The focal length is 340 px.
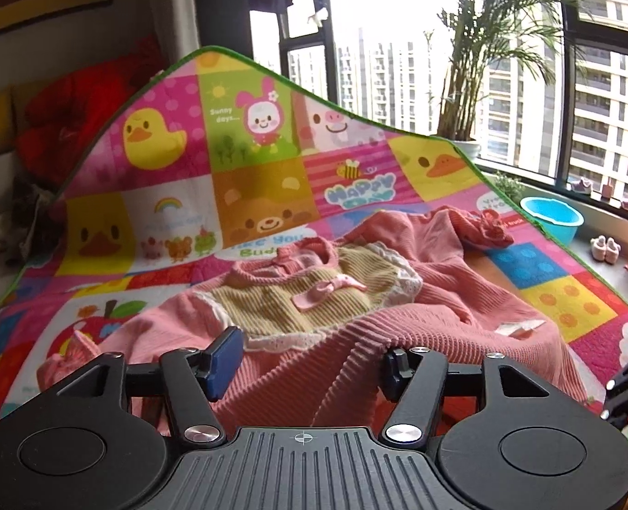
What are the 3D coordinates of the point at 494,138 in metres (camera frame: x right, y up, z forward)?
(1.221, 0.782, 1.988)

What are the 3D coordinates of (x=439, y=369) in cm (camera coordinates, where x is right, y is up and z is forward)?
(3.5, -3.2, 8.8)

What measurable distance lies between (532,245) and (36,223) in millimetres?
982

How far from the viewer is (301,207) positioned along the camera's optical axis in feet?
2.225

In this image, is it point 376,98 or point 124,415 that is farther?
point 376,98

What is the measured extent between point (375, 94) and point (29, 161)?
253.4 centimetres

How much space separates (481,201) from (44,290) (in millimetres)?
860

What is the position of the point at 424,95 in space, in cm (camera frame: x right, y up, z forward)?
(83.6, 118.8, 227.5)

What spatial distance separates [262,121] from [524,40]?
5.849 feet

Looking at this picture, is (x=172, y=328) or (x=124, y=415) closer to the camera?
(x=124, y=415)

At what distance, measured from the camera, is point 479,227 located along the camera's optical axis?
0.431 meters

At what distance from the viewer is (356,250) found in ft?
1.413

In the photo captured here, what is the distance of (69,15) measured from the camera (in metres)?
0.835

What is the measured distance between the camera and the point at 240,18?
106.7 centimetres

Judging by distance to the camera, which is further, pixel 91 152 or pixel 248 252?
pixel 91 152

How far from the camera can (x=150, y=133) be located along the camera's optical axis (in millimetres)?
556

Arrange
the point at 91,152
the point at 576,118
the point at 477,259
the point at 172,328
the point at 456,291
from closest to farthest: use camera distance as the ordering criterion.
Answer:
1. the point at 172,328
2. the point at 456,291
3. the point at 477,259
4. the point at 91,152
5. the point at 576,118

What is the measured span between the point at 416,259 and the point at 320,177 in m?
0.351

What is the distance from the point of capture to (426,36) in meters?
1.862

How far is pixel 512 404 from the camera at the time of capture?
0.211 feet

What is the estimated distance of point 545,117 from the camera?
5.337 ft

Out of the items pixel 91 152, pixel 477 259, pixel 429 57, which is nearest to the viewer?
pixel 477 259

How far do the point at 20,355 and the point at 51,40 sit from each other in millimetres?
1289
